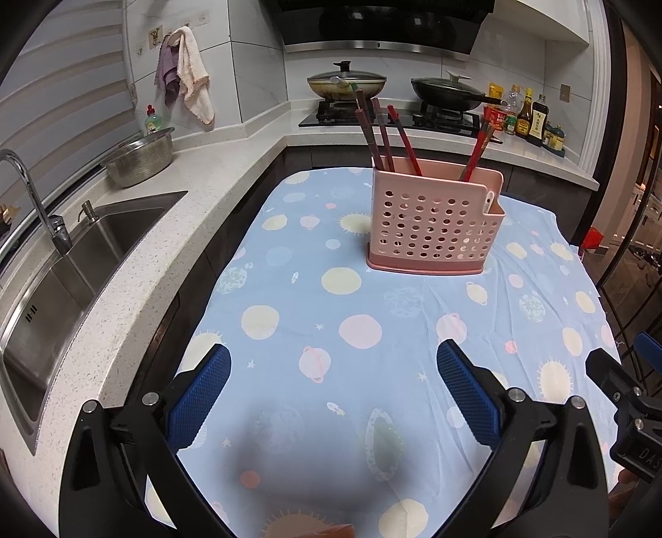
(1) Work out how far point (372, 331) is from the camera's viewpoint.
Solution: 11.3 in
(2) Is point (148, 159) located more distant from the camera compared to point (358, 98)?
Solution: yes
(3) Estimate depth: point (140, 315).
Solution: 9.4 in
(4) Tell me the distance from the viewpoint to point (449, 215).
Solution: 11.1 in
